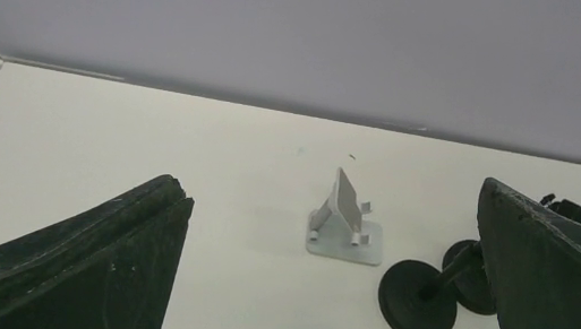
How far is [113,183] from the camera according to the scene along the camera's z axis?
669 millimetres

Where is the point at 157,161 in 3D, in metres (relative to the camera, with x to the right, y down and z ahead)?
(-0.181, -0.006, 0.704)

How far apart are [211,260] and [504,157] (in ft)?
1.85

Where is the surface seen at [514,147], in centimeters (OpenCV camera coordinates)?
(43.1, -3.1, 90.2)

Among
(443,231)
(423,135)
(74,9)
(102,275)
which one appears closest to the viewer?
(102,275)

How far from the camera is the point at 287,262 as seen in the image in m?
0.66

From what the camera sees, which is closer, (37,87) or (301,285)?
(301,285)

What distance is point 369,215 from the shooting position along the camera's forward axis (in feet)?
2.44

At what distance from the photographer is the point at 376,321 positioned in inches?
25.15

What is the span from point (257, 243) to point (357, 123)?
0.31m

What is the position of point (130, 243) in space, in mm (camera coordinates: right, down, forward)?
(-36, 18, 118)

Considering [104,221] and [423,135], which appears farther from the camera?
[423,135]

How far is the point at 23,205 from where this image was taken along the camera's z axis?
2.051 feet

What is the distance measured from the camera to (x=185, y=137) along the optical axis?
73.6cm

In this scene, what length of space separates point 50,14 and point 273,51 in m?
0.31

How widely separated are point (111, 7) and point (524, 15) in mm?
573

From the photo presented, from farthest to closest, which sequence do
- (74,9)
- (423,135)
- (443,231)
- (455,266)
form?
(423,135)
(443,231)
(74,9)
(455,266)

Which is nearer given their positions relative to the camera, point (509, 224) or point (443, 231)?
point (509, 224)

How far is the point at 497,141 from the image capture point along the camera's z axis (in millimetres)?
890

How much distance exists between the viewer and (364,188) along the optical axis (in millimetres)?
758

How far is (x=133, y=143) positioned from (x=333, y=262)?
0.32m

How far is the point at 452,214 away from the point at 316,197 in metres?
0.23

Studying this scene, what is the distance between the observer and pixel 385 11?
66.1 centimetres
